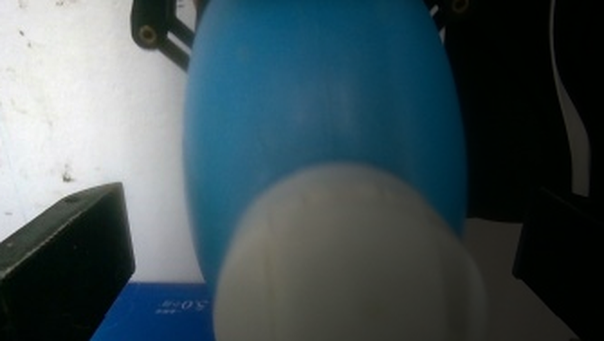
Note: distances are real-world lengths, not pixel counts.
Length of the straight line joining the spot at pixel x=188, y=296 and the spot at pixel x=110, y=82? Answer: Around 15.7 cm, point to point.
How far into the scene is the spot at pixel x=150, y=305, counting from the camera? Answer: The spot at pixel x=150, y=305 sits about 26.5 cm away.
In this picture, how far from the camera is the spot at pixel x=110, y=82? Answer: Around 25.0 cm.
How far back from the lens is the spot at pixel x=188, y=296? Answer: 27.6 cm or so.
